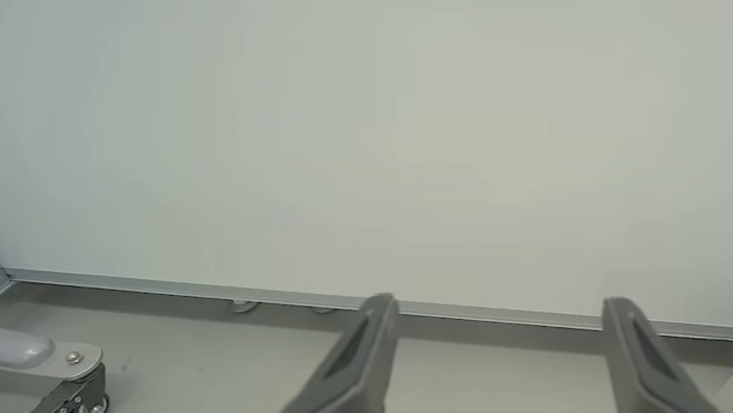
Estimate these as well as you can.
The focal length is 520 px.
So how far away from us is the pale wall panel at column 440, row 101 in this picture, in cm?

Approximately 44 cm

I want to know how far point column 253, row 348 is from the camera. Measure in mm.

Approximately 648 mm

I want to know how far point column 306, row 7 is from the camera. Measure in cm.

Approximately 43 cm

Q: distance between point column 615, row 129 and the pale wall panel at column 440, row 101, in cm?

Approximately 15 cm

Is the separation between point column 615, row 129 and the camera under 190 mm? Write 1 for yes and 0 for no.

0

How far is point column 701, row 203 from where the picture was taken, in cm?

Approximately 40 cm

